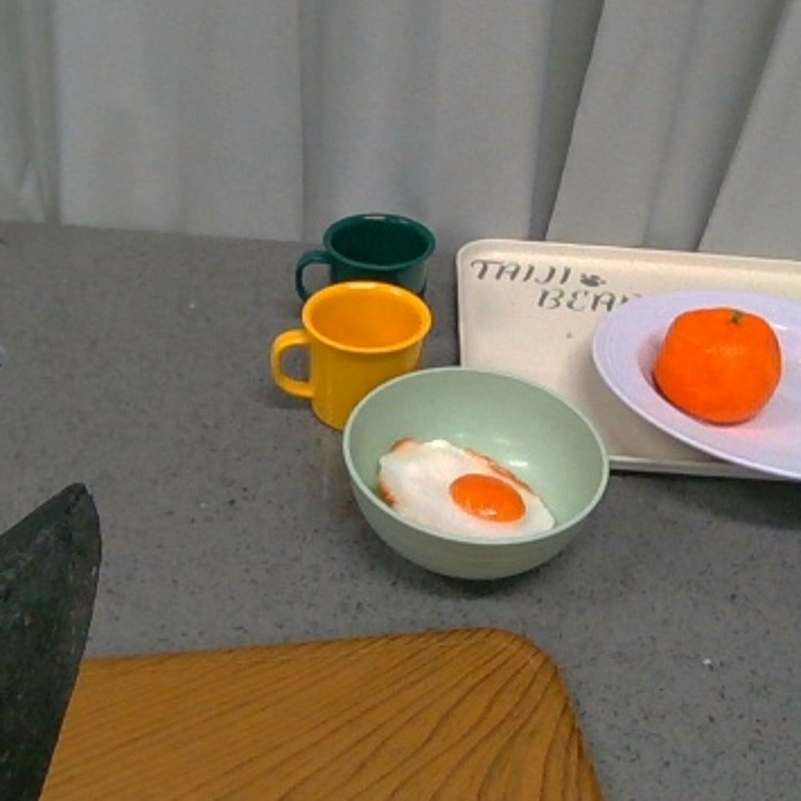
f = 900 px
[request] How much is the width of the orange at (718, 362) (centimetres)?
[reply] 7.0
